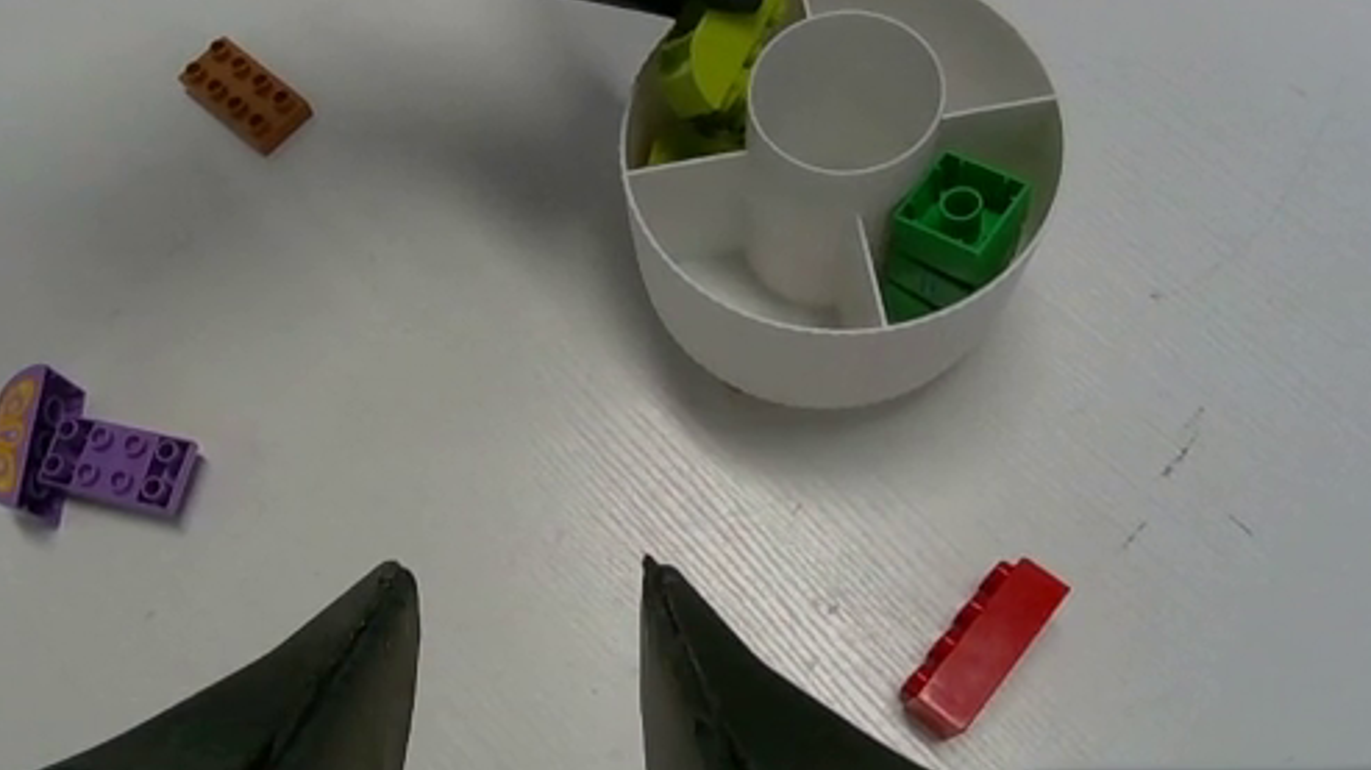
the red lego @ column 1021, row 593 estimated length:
67 millimeters.
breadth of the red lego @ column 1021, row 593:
23 millimeters.
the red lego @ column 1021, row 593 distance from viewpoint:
373 millimeters.
